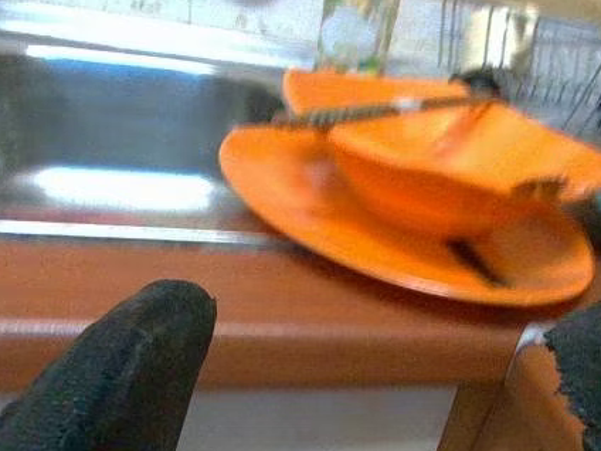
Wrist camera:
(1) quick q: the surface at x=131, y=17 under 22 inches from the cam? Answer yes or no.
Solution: No
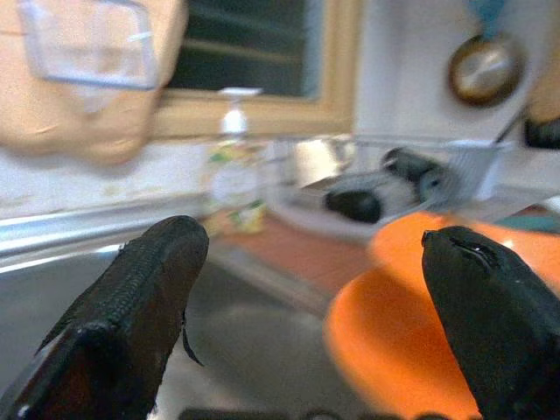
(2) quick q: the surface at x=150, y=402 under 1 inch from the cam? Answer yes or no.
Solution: No
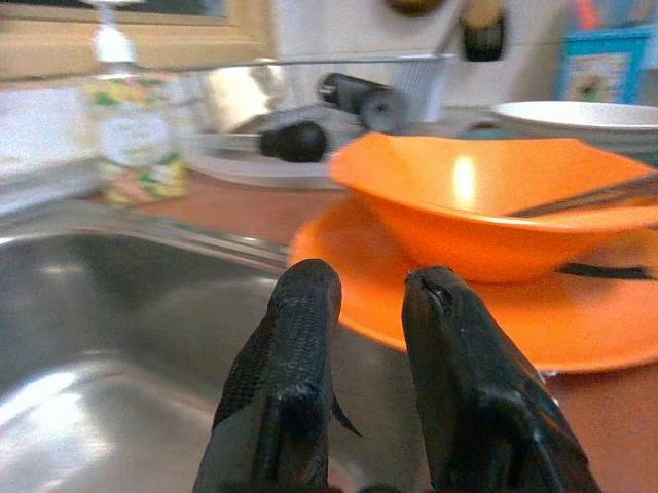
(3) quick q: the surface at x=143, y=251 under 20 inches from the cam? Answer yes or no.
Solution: Yes
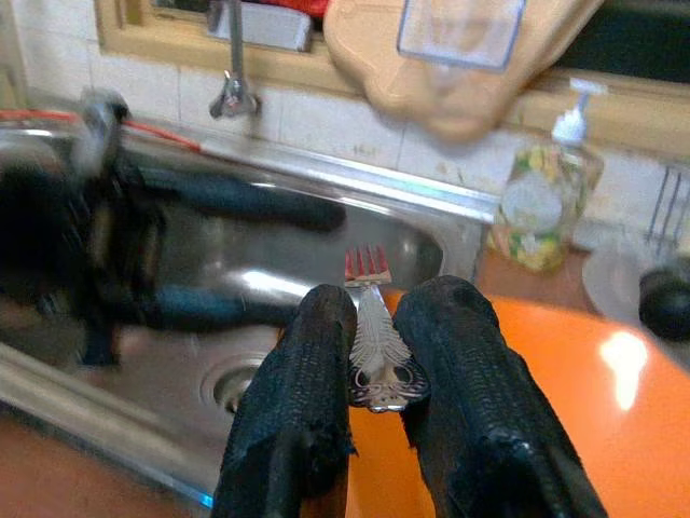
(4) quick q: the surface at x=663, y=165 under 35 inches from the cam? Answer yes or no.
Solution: Yes
